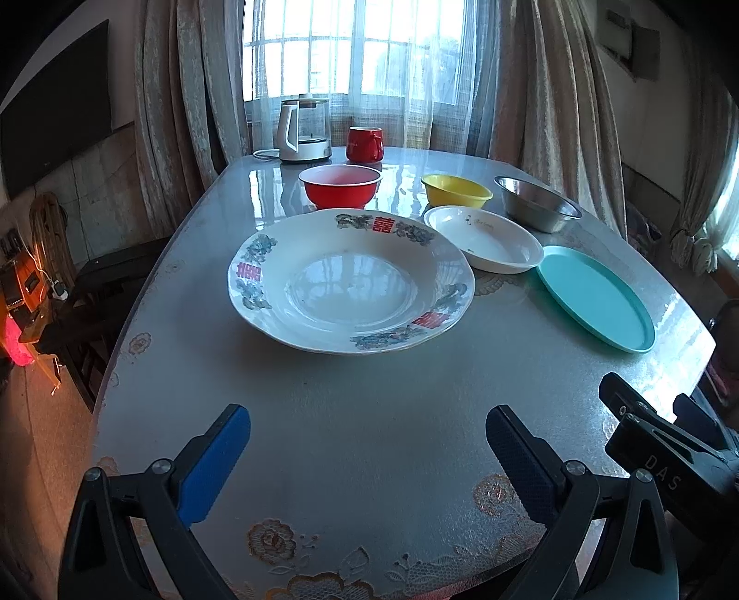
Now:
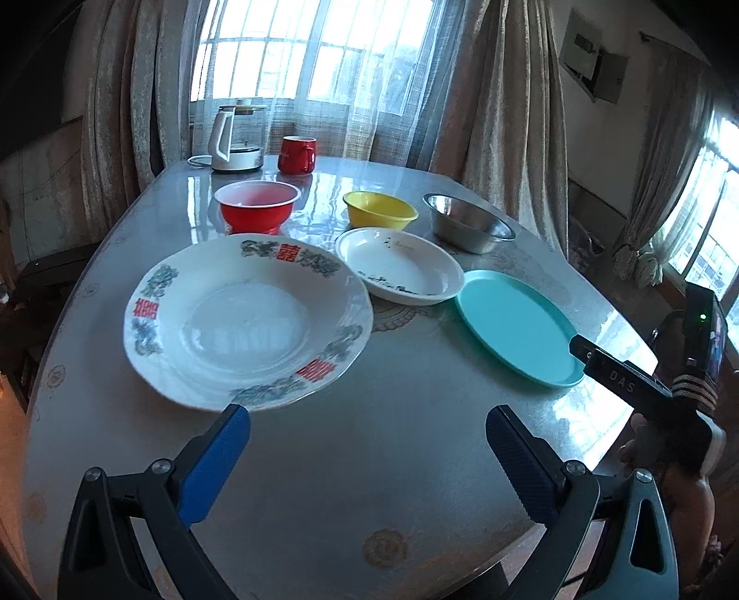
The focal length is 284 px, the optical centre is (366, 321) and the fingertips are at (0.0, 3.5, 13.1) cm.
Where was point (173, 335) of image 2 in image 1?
[279, 295]
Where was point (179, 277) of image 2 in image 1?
[278, 245]
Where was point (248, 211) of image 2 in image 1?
[335, 189]
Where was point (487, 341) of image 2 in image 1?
[570, 307]
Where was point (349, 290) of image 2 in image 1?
[447, 256]
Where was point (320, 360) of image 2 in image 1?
[433, 312]
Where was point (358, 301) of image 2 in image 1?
[457, 265]
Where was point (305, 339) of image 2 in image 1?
[413, 297]
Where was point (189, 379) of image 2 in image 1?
[304, 330]
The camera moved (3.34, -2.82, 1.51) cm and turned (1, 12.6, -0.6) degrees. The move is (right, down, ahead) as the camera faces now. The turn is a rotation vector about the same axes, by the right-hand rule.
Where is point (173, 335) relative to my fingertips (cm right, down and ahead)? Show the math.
Same point in image 1: (279, 295)
Lens distortion: too large to triangulate
Estimated depth ~ 18.0 cm
Right of the camera ~ -14.8 cm
Down from the camera ~ 1.0 cm
From the fingertips = (right, down, depth) - fingertips = (-14.8, 1.0, 18.0) - (0.0, 3.5, 13.1) = (-14.8, -2.5, 4.9) cm
Between the fingers? no
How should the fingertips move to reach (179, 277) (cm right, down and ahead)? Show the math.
Same point in image 1: (278, 245)
Lens distortion: too large to triangulate
Estimated depth ~ 21.2 cm
Right of the camera ~ -16.7 cm
Down from the camera ~ -4.0 cm
From the fingertips = (right, down, depth) - fingertips = (-16.7, -4.0, 21.2) - (0.0, 3.5, 13.1) = (-16.7, -7.5, 8.1) cm
Between the fingers? no
